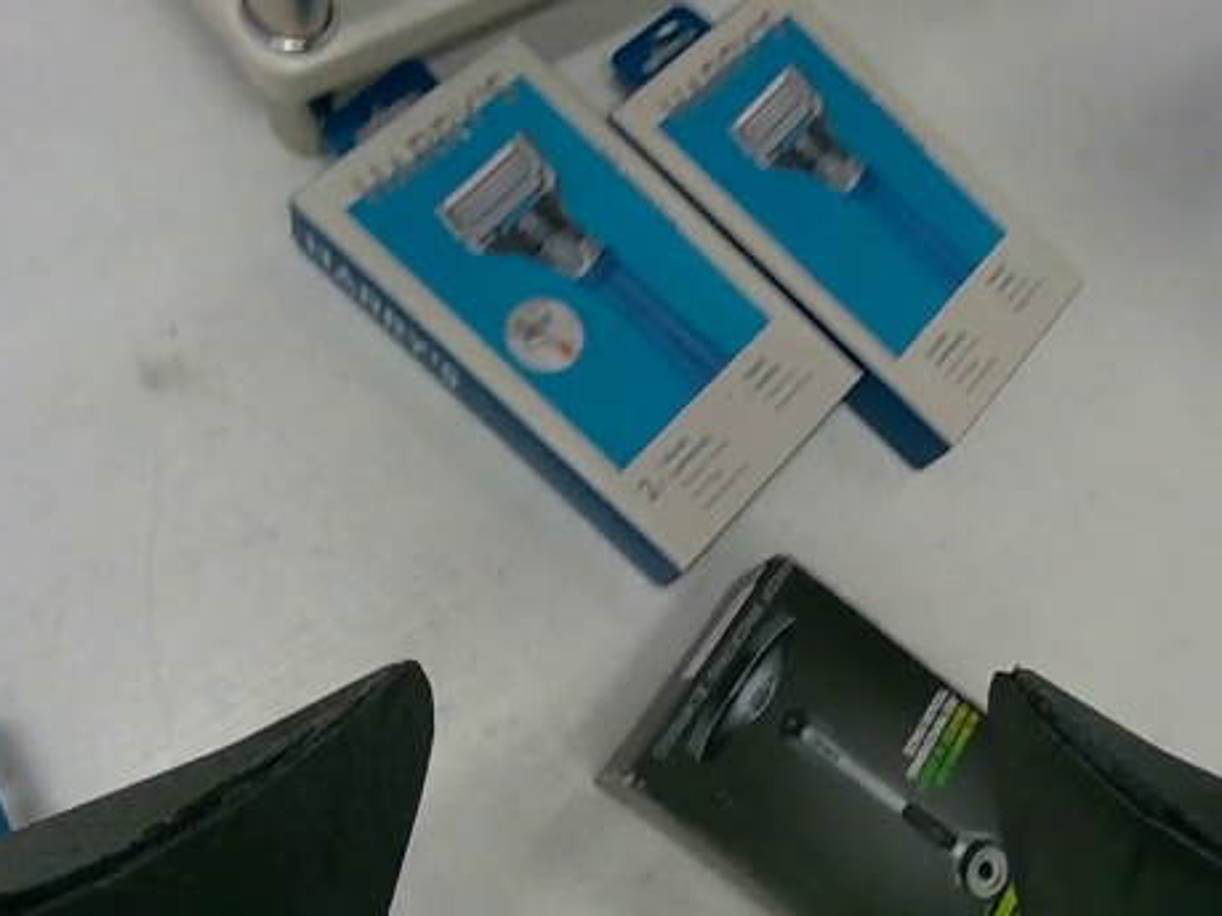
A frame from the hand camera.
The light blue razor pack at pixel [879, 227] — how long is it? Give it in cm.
19.0 cm.

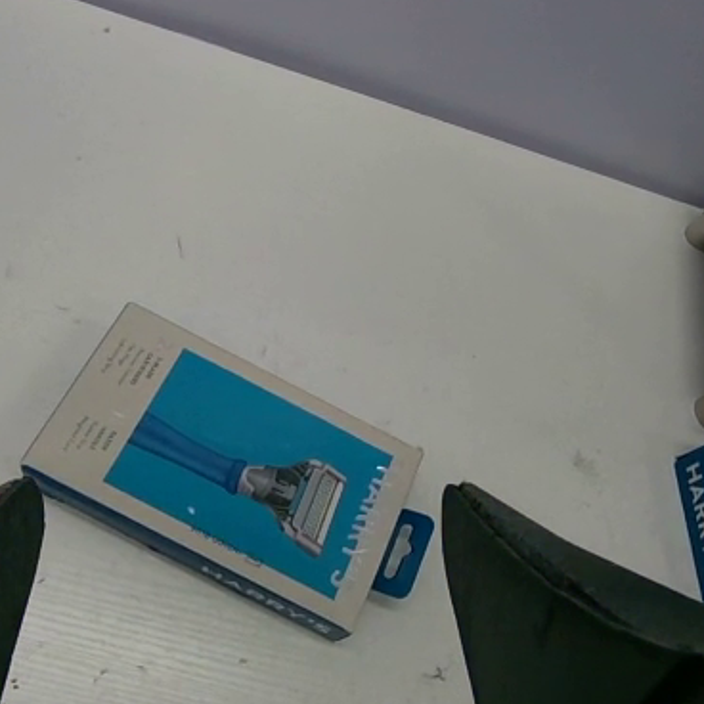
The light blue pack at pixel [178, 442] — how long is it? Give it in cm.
18.8 cm.

